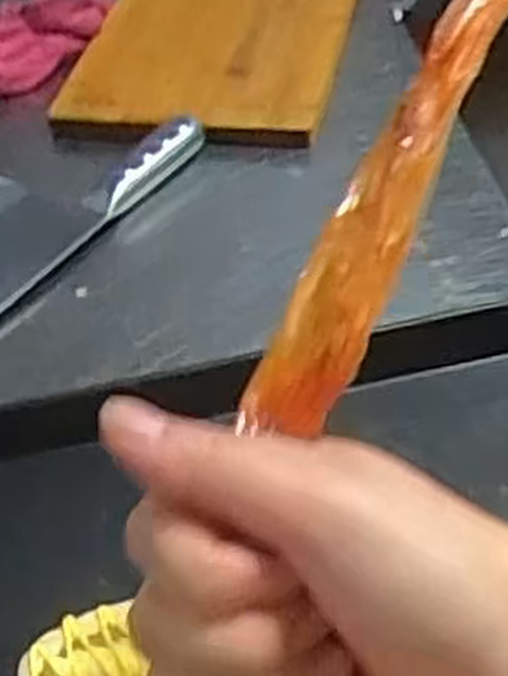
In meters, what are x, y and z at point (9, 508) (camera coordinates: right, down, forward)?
(-0.129, 0.090, 0.521)

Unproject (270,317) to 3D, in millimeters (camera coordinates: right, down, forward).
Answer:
(9, -11, 604)

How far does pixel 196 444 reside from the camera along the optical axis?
0.795 ft

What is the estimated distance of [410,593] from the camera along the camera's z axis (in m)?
0.233

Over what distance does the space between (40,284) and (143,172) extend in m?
0.107

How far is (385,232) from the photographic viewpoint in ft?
0.862

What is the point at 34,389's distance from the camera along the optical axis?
21.94 inches

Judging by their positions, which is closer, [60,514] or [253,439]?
[253,439]

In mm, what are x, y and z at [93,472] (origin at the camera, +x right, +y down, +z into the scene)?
(-84, 71, 524)

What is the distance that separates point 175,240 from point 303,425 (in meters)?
0.407

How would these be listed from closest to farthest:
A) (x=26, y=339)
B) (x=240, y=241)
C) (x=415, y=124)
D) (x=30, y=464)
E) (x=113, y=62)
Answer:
(x=415, y=124)
(x=30, y=464)
(x=26, y=339)
(x=240, y=241)
(x=113, y=62)

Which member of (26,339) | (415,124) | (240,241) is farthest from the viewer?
(240,241)

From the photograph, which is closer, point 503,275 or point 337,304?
point 337,304

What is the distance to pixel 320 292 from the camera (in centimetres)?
27.3

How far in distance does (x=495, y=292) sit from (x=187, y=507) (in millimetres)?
410

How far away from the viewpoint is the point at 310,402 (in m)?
0.253

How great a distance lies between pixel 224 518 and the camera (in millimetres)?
240

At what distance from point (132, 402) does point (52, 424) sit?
277mm

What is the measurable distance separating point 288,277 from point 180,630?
0.402m

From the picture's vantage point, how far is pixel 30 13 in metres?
0.829

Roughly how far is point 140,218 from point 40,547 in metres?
0.232

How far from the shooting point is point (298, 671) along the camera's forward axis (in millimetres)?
242

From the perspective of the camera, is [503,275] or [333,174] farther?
[333,174]
